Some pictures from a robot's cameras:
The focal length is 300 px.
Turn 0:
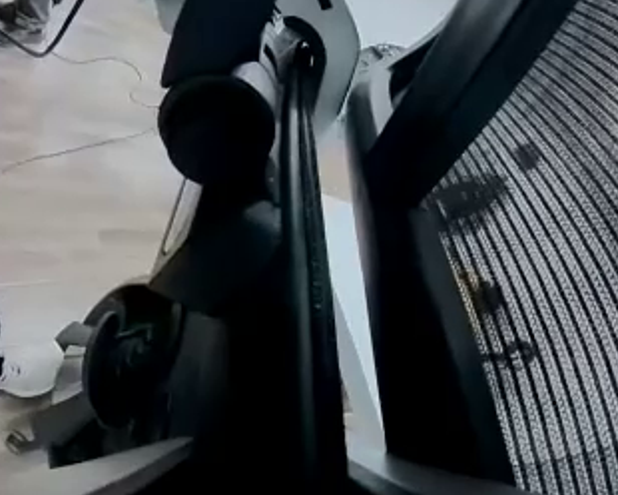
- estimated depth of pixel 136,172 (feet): 4.0
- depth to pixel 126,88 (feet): 4.5
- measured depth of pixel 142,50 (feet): 5.1
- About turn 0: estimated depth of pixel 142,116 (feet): 4.5
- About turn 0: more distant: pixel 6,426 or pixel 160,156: pixel 160,156
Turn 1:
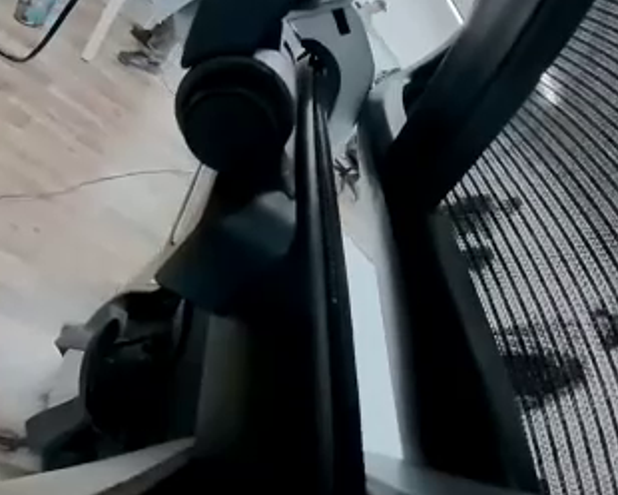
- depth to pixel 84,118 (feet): 3.7
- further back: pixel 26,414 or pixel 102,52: pixel 102,52
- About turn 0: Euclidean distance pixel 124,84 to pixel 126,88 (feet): 0.1
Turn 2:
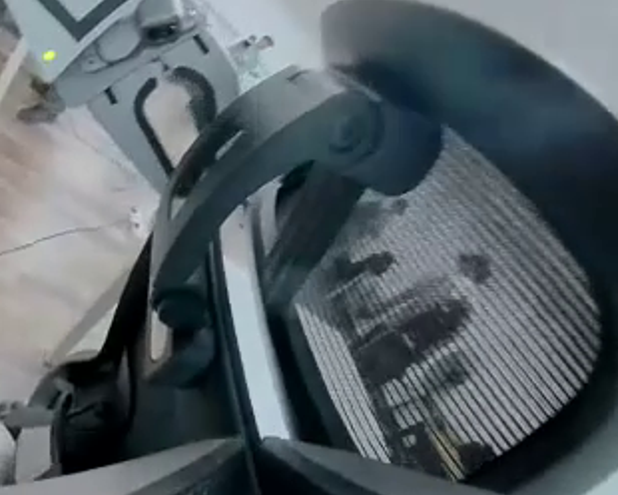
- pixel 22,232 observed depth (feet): 3.1
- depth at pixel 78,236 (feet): 4.0
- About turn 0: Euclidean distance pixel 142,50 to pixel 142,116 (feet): 1.9
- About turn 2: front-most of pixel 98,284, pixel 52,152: pixel 98,284
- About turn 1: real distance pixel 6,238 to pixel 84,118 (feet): 2.4
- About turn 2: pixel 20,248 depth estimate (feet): 3.0
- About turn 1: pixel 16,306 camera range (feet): 2.1
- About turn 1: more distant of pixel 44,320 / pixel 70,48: pixel 70,48
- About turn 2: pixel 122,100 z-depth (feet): 0.6
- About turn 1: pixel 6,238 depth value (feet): 2.3
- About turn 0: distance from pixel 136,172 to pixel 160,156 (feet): 0.6
